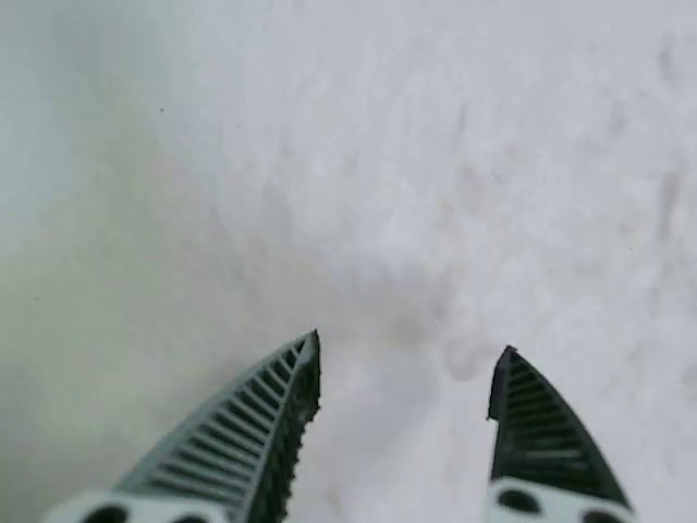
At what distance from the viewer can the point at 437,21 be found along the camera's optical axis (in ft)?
0.46

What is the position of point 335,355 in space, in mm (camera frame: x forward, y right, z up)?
(144, 0, -29)

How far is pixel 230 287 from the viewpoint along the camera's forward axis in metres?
0.15

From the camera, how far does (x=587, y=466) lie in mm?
84

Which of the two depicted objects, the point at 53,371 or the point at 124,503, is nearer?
the point at 124,503

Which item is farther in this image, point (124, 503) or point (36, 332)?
point (36, 332)

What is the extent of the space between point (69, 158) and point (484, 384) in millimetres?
140

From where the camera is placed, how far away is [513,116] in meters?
0.14

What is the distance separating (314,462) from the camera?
0.475 ft

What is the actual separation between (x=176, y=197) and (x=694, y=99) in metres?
0.15

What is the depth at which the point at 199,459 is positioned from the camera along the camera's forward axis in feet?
0.28

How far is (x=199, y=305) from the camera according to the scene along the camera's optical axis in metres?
0.15

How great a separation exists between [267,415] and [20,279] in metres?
0.10

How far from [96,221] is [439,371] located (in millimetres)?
112

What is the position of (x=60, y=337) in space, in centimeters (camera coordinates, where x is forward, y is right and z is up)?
(15.3, -8.5, -2.5)

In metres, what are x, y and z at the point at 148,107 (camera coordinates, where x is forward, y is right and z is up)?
(0.150, -0.057, 0.044)

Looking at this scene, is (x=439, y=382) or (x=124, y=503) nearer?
(x=124, y=503)

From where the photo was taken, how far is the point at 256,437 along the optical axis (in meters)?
0.09

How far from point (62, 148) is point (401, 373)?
0.401 feet

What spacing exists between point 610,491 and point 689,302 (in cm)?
7.5

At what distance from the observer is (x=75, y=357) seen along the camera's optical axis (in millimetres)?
153
